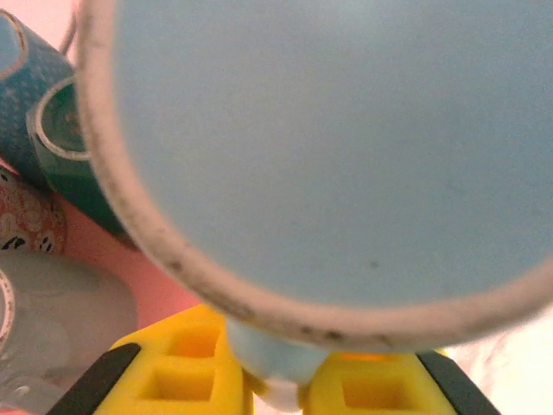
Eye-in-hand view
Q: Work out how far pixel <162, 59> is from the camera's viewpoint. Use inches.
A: 1.8
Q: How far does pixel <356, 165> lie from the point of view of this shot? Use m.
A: 0.043
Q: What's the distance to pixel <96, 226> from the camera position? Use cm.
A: 24.7
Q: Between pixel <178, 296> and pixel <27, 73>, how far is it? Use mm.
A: 157
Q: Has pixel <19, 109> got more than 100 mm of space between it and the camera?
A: yep
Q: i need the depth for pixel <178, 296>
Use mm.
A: 234
